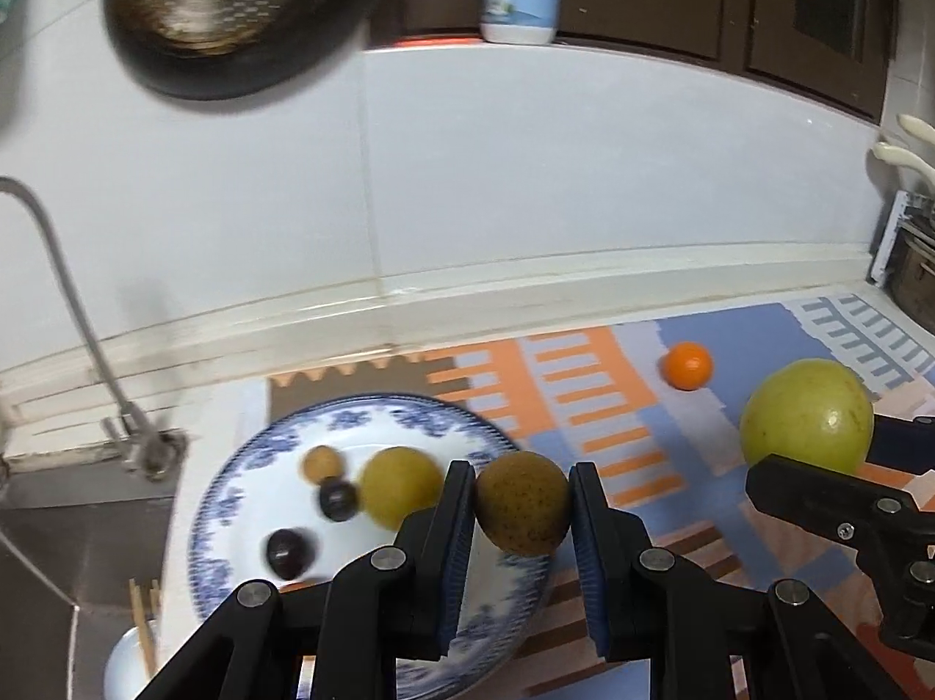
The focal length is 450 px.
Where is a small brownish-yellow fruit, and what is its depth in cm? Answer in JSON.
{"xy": [520, 502], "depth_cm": 11.0}
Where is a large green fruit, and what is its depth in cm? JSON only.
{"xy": [810, 413], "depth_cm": 12.2}
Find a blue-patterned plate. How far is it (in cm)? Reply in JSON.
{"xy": [259, 492], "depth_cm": 24.5}
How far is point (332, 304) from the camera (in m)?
0.354
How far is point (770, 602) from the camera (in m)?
0.064
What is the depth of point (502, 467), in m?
0.118
